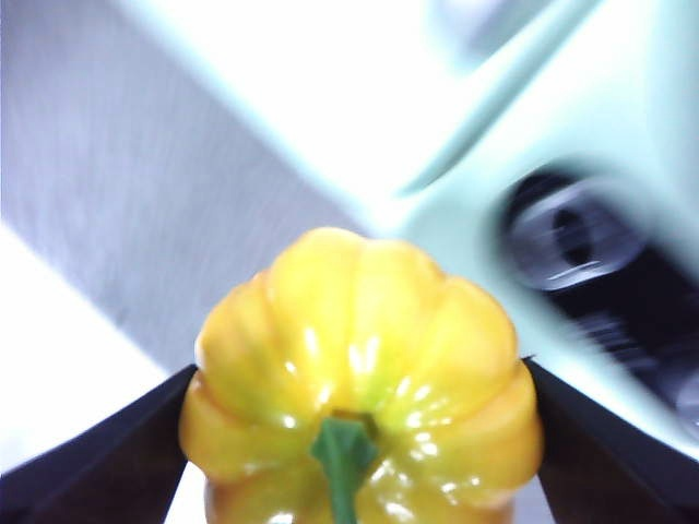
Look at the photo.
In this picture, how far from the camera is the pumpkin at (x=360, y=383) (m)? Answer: 0.093 meters
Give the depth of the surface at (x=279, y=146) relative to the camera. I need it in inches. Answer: 10.1 inches
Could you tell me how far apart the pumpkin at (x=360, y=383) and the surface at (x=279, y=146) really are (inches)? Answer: 7.4 inches
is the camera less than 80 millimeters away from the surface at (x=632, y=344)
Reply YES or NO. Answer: NO
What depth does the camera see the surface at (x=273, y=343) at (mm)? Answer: 98 millimeters
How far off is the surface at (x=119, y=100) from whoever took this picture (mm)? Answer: 268 millimeters
